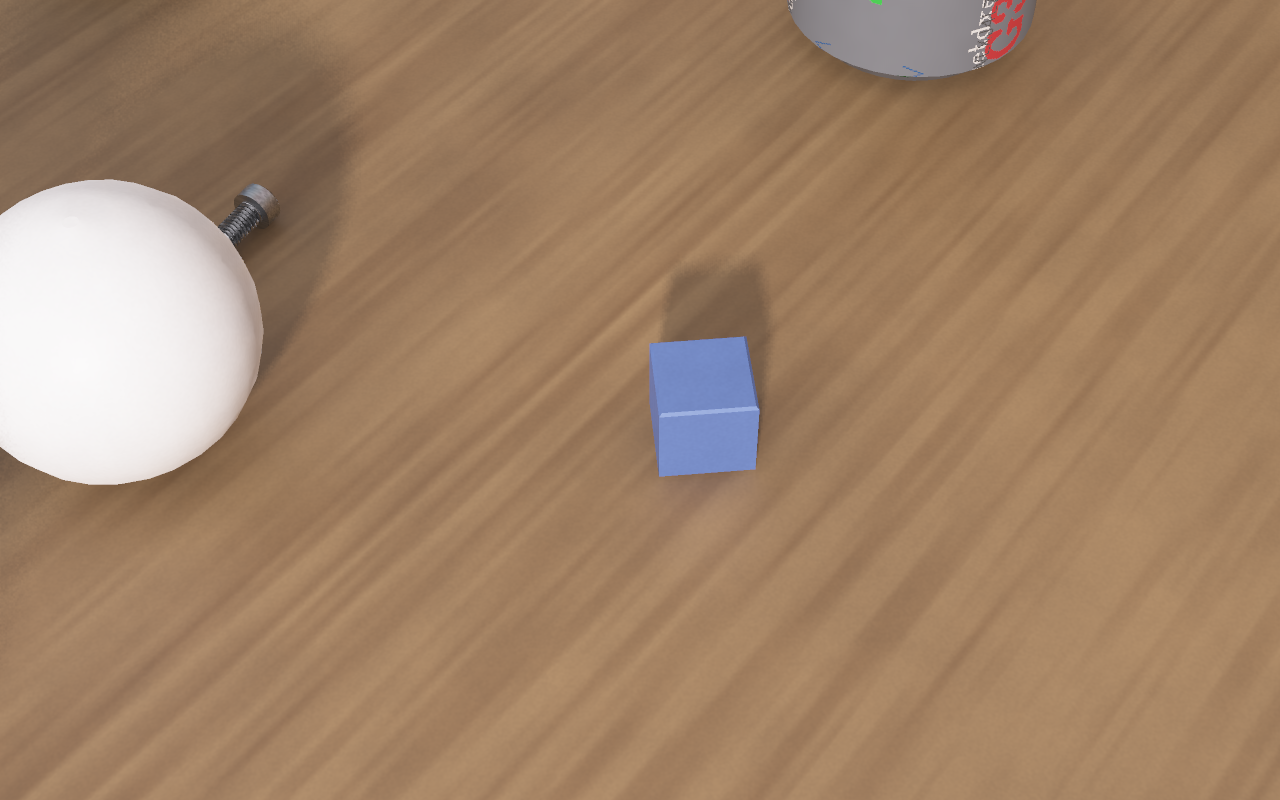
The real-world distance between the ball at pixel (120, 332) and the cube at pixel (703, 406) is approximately eleven centimetres.
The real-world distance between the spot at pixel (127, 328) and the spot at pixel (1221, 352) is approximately twenty-two centimetres.
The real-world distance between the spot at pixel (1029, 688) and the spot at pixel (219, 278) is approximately sixteen centimetres.
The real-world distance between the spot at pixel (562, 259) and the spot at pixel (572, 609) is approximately nine centimetres.
